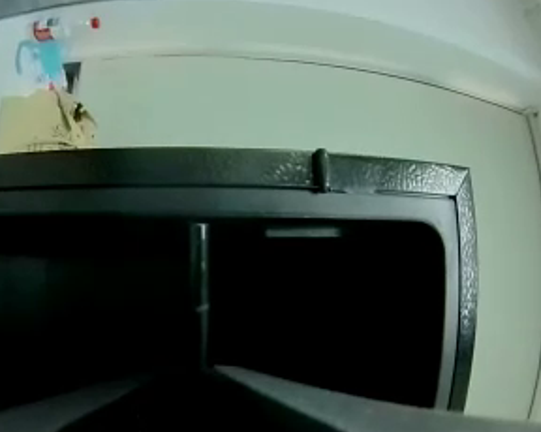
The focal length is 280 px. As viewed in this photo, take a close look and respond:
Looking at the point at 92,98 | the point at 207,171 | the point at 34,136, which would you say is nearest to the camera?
the point at 207,171

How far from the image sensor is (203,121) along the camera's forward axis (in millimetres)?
775

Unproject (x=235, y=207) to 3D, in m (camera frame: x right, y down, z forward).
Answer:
(-0.016, -0.004, 0.136)

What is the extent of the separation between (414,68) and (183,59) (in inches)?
31.93

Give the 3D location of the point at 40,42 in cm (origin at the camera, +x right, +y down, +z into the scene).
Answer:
(-59.1, -49.7, 53.4)

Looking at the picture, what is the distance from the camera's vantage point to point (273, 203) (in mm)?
139

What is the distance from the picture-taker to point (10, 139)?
0.483 meters

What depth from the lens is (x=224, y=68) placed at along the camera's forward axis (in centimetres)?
81.1

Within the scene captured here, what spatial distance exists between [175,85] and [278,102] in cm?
31.3

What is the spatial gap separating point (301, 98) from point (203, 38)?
0.345 m

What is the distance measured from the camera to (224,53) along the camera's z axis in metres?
0.810

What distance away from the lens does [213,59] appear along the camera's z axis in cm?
80.6

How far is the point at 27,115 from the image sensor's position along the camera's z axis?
1.663 feet

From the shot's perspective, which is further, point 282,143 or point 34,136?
point 282,143

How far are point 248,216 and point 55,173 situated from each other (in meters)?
0.098

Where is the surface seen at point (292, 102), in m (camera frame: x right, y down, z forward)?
(0.075, -0.345, 0.856)

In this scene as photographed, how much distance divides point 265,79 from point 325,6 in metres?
0.276

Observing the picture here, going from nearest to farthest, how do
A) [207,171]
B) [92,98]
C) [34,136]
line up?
[207,171] → [34,136] → [92,98]

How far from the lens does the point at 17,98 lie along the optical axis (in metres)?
0.494

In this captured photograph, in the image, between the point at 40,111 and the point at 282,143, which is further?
the point at 282,143

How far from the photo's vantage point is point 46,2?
489mm

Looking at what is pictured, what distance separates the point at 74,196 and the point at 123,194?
25 millimetres

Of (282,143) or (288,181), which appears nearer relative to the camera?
(288,181)
